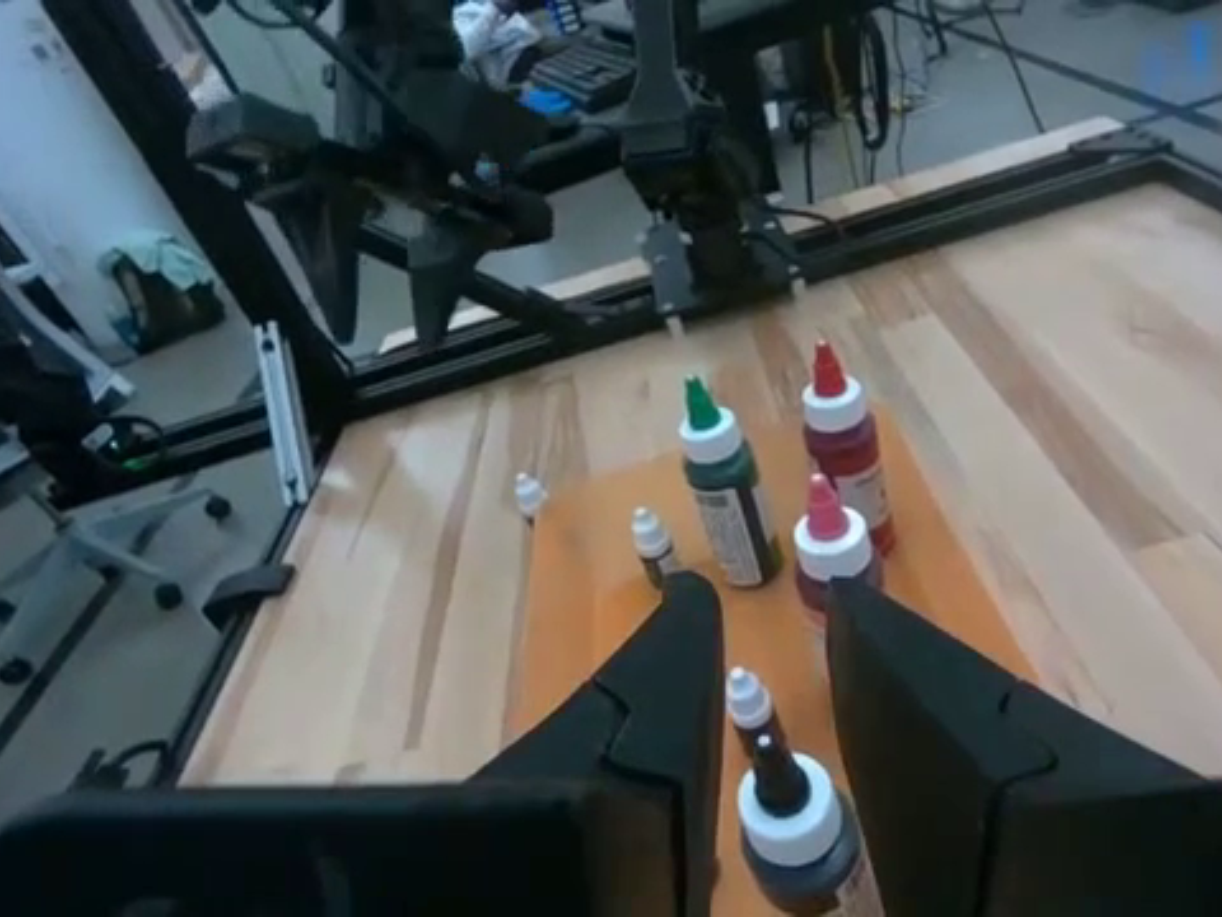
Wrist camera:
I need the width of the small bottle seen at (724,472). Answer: about 3.2 cm
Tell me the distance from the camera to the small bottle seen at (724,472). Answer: about 39.0 cm
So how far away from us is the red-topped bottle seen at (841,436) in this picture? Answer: about 38.1 cm
